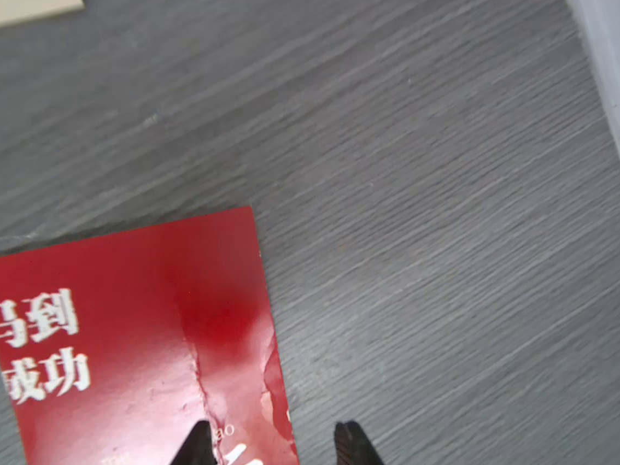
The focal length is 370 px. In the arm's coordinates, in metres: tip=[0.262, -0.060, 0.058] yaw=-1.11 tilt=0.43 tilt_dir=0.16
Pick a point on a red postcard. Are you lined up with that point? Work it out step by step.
Red postcard: pixel (131, 327)
Going straight down, the gripper lands at: (271, 360)
Offset right in the picture ≈ -0.052 m
Offset up in the picture ≈ 0.015 m
Picture right, in the arm's axes = (cos(yaw), sin(yaw)) = (cos(-1.11), sin(-1.11)) = (0.445, -0.896)
Picture up, in the arm's axes = (-sin(yaw), cos(yaw)) = (0.896, 0.445)
Move = offset right × picture right + offset up × picture up = -0.052 × (0.445, -0.896) + 0.015 × (0.896, 0.445) = (-0.010, 0.053) m
New position = tip + move = (0.262, -0.060) + (-0.010, 0.053) = (0.252, -0.007) m
Distance to move = √((-0.010)² + 0.053²) = 0.054 m
Lined up (within 0.02 m)? 0.054 ≥ 0.02, so no
